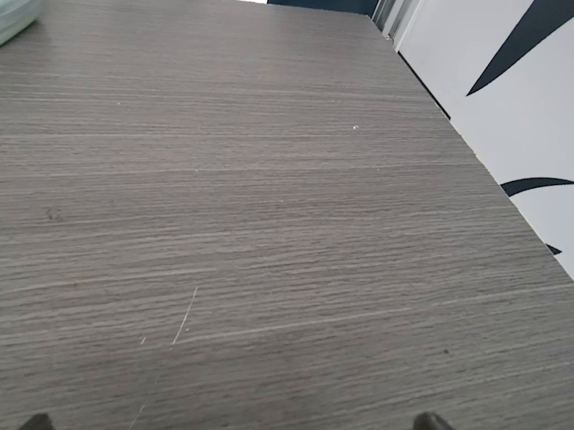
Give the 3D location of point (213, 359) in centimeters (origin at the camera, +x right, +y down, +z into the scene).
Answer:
(-3.2, 5.8, 15.3)

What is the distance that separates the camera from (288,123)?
10.89 inches

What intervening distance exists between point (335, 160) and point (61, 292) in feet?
0.612

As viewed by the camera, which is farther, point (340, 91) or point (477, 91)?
point (477, 91)

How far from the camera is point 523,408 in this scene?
187 mm

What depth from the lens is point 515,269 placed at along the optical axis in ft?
0.818

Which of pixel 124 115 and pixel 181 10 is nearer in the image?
pixel 124 115

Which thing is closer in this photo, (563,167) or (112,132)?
(112,132)

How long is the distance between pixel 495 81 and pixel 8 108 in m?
0.393

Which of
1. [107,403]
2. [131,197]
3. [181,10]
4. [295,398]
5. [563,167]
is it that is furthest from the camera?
[181,10]

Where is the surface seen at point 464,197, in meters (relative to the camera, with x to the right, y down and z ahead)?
(0.125, -0.012, 0.282)

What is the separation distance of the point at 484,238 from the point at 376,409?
0.482ft

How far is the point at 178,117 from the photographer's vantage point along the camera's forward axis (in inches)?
9.63

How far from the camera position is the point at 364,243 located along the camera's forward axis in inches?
8.71

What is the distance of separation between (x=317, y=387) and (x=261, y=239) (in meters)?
0.074

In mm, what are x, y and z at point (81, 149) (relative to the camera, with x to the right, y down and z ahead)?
(-122, -36, 203)

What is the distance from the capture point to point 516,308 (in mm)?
227

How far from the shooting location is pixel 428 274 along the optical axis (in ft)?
0.727

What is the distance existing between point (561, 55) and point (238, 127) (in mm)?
256

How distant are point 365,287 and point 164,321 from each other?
0.346 feet

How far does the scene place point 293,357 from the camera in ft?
0.540

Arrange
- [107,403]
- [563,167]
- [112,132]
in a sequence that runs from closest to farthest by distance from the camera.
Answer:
1. [107,403]
2. [112,132]
3. [563,167]

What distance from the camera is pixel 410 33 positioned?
1.443 feet
